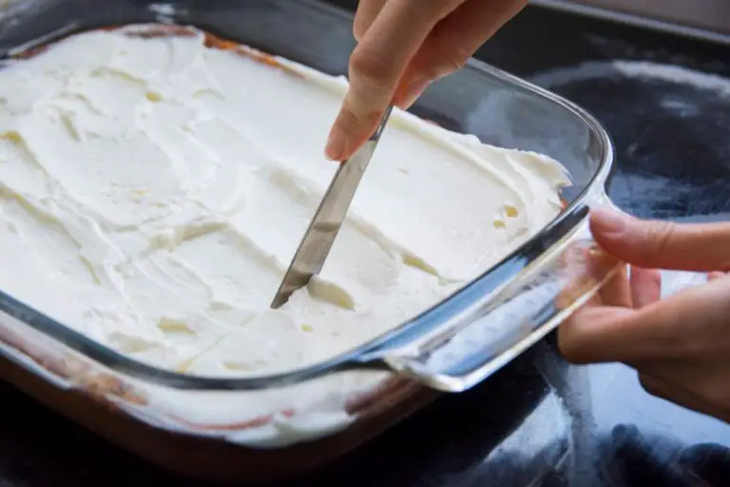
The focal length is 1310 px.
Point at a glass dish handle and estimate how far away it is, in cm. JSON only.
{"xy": [507, 318], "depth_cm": 50.9}
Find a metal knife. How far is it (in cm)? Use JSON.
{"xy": [328, 219], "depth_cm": 56.1}
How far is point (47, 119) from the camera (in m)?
0.660
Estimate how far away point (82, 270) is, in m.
0.566
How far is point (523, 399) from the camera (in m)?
0.551
